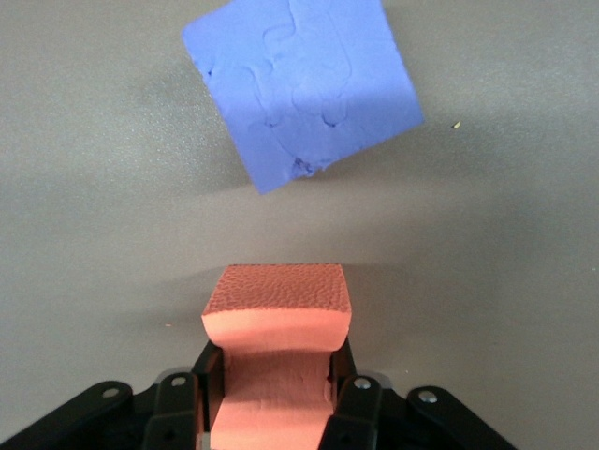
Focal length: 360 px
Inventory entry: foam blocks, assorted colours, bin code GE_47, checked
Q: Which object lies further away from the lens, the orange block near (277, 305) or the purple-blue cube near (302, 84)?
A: The orange block.
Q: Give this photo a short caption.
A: Gripper with two foam-like blocks
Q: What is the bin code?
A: The bin code is GE_47.
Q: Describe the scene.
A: A black gripper at the bottom of the view has an orange-pink, foam-like block between its jaws. A blue block with curved lines cut into its face lies ahead on a plain grey surface.
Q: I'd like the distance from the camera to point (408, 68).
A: 170 millimetres.
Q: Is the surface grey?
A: Yes, it's grey.
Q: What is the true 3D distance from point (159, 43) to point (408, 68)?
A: 116 millimetres.
